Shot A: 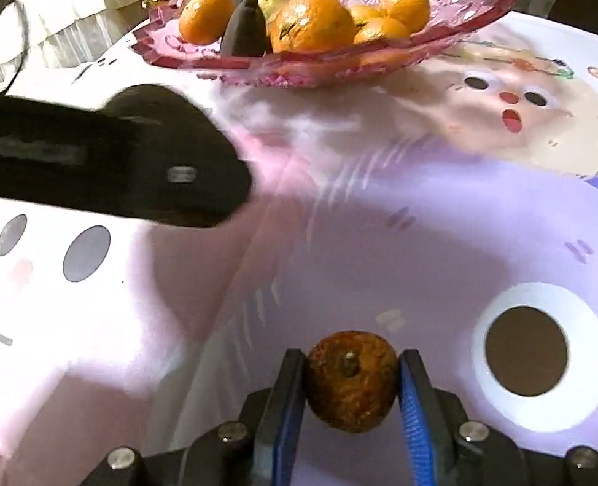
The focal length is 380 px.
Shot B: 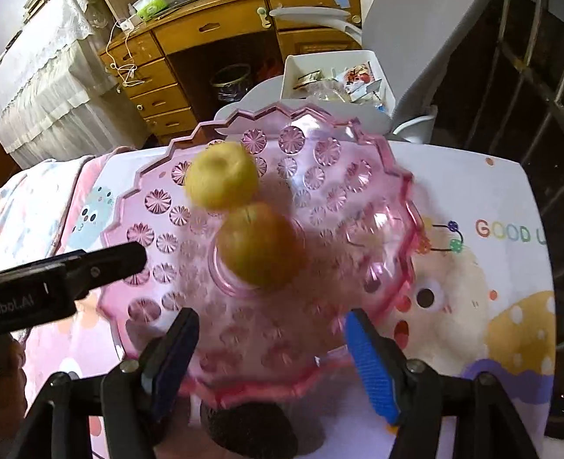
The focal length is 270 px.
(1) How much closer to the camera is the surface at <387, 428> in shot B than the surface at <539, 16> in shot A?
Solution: 26 cm
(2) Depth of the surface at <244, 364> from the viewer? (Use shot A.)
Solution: About 15 cm
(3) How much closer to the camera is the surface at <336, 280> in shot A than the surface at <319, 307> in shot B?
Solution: 3 cm
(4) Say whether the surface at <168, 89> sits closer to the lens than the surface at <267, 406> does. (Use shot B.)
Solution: Nope
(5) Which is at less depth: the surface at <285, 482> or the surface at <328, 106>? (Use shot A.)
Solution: The surface at <285, 482>
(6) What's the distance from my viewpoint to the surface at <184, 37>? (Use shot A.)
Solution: About 25 cm
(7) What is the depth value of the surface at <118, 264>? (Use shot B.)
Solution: About 12 cm
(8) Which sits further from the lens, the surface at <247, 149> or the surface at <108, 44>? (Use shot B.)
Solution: The surface at <108, 44>
